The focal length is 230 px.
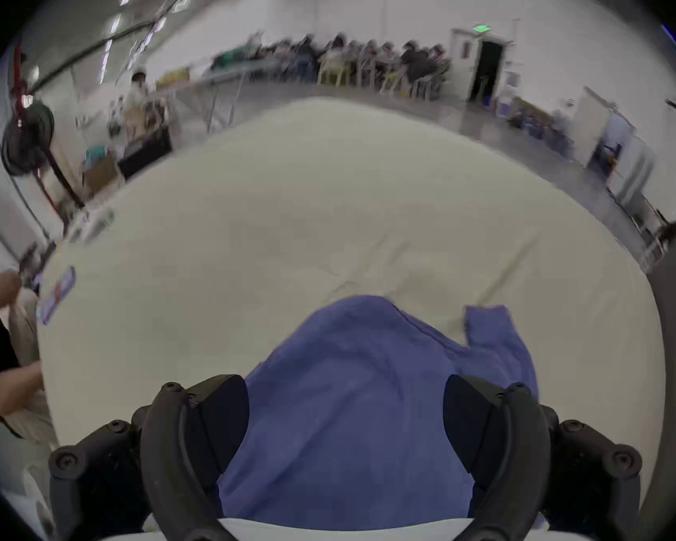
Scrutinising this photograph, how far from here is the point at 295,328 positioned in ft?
0.864

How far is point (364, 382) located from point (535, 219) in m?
0.569

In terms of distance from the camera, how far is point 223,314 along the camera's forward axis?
0.271 m

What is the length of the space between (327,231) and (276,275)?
0.360 ft

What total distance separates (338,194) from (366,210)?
70 millimetres

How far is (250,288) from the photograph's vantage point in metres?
0.296

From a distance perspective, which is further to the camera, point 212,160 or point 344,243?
point 212,160

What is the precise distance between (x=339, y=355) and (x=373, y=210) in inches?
10.38

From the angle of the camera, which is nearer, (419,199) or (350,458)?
(350,458)

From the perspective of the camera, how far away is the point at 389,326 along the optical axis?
26.3 cm

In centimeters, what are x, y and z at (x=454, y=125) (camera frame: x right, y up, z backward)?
(167.7, 213.9, -262.7)

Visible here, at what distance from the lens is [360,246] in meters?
0.343

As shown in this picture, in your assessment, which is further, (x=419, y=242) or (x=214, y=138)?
(x=214, y=138)

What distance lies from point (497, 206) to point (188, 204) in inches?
27.45

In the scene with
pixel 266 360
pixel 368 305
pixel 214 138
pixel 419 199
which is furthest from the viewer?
pixel 214 138

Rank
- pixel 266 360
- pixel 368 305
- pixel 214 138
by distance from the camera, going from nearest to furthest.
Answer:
pixel 266 360, pixel 368 305, pixel 214 138

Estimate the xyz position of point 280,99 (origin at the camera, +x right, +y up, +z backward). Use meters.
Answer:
(-1.013, 2.958, -3.168)

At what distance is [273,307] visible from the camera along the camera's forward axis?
28.0 centimetres

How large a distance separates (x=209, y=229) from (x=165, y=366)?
9.66 inches

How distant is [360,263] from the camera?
32.4 centimetres

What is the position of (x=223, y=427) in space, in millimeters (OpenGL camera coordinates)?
(-49, -66, -73)

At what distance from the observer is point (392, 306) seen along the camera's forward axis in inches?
10.90

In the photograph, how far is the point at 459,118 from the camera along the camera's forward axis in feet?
9.919
